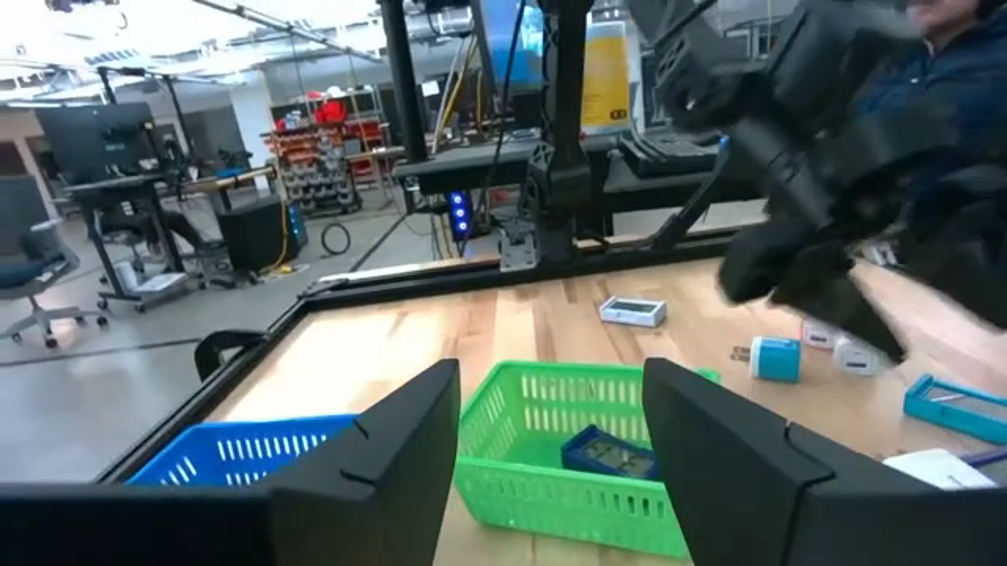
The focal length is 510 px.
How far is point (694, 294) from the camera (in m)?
0.579
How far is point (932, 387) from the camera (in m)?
0.339
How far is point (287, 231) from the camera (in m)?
4.136
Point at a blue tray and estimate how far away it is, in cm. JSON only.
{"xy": [225, 453], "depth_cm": 34.3}
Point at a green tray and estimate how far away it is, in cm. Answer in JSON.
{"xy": [537, 401], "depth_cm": 36.9}
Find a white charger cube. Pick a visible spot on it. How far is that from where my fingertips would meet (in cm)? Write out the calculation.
Where the fingertips would meet: pixel (555, 376), depth ≈ 11.0 cm
White charger cube: pixel (623, 312), depth ≈ 53.1 cm
Ahead = object depth − fingertip depth = 53.1 − 11.0 = 42.1 cm
Right of the fingertips ≈ 11.0 cm
Down from the fingertips ≈ 0.7 cm
Total distance = √(ahead² + right² + down²) = √(42.1² + 11.0² + 0.7²) = 43.5 cm
